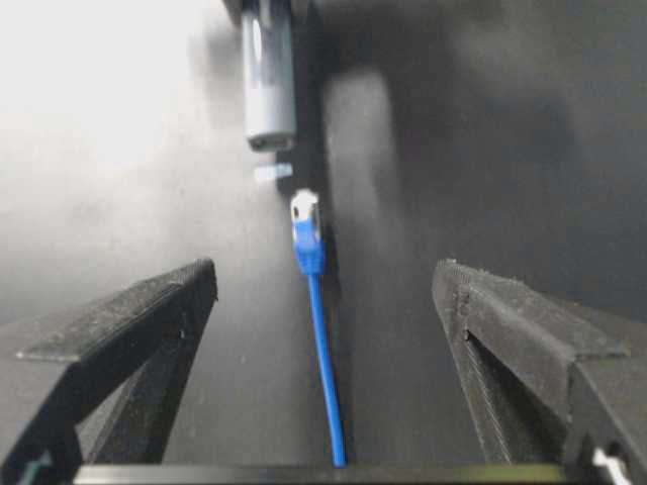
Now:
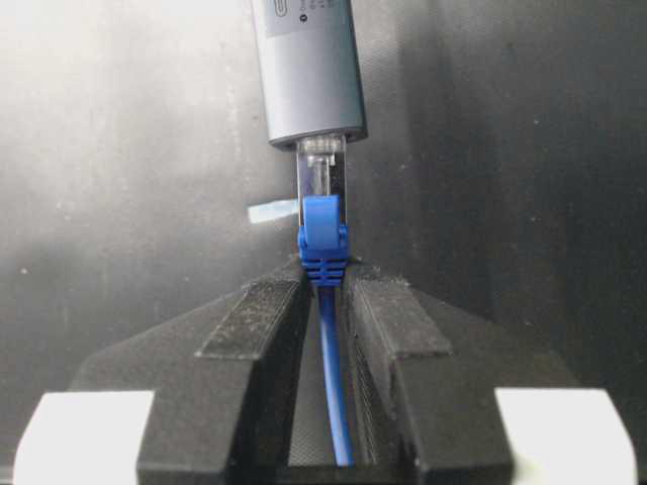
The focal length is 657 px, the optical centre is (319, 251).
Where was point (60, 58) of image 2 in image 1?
[118, 54]
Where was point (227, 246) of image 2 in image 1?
[237, 191]
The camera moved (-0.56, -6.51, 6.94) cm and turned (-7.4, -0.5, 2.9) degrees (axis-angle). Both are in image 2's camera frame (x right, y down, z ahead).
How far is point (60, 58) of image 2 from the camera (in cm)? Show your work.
Match in image 1: (118, 54)
Lens distortion: small
Corrected for the turn = (118, 54) rotated by (7.4, 0.5, -2.9) degrees = (102, -31)
Disparity in y = -31 − 58 = -89 px
Pixels from centre = -31 − 251 = -282 px
Depth = (focal length × move down − pixels from centre × move ahead) ÷ disparity = (657 × (-6.51) − (-282) × 6.94) ÷ (-89) = (-4277.07 − (-1957.08)) ÷ (-89) = -2319.99 ÷ (-89) = 26.1 cm
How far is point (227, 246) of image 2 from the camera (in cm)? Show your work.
Match in image 1: (237, 191)
Lens distortion: small
Corrected for the turn = (237, 191) rotated by (7.4, 0.5, -2.9) degrees = (236, 108)
Disparity in y = 108 − 246 = -138 px
Pixels from centre = 108 − 251 = -143 px
Depth = (focal length × move down − pixels from centre × move ahead) ÷ disparity = (657 × (-6.51) − (-143) × 6.94) ÷ (-138) = (-4277.07 − (-992.42)) ÷ (-138) = -3284.65 ÷ (-138) = 23.8 cm
